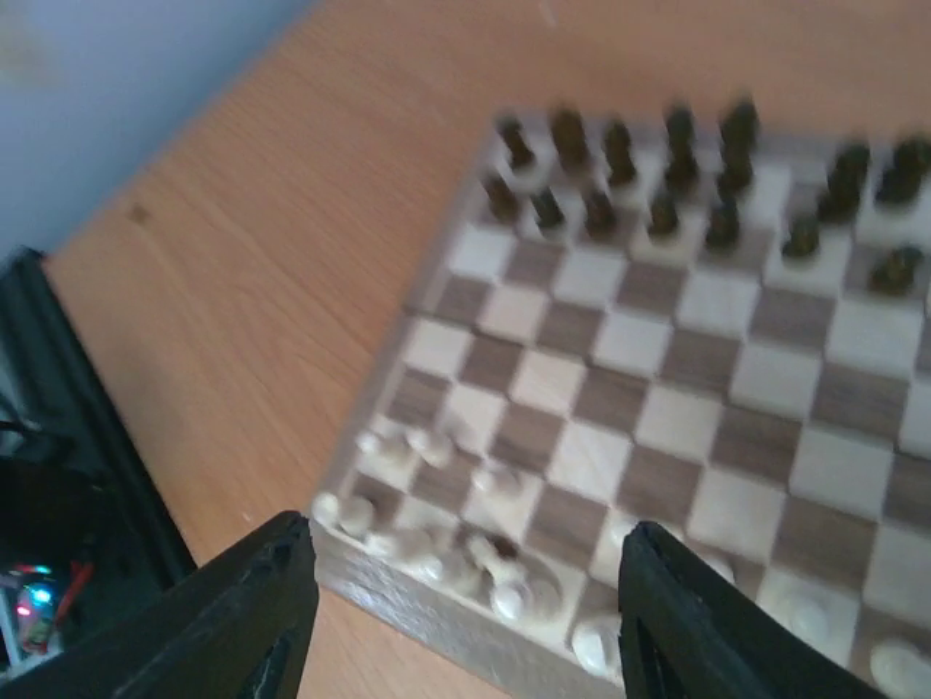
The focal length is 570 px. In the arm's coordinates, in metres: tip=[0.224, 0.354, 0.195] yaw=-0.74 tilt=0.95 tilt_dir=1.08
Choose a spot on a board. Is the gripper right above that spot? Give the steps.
Board: at (735, 399)
Spot straight below the gripper: (603, 579)
Offset right in the image ≈ 0.062 m
Offset up in the image ≈ 0.070 m
Image right, in the arm's axes = (cos(yaw), sin(yaw)) = (cos(-0.74), sin(-0.74)) = (0.738, -0.674)
Image up, in the arm's axes = (-sin(yaw), cos(yaw)) = (0.674, 0.738)
Move = offset right · image right + offset up · image up = 0.062 · (0.738, -0.674) + 0.070 · (0.674, 0.738) = (0.093, 0.010) m
Target = tip + move = (0.224, 0.354) + (0.093, 0.010) = (0.317, 0.364) m
Length of the move = √(0.093² + 0.010²) = 0.094 m
Lined up (within 0.02 m)? 0.094 ≥ 0.02, so no
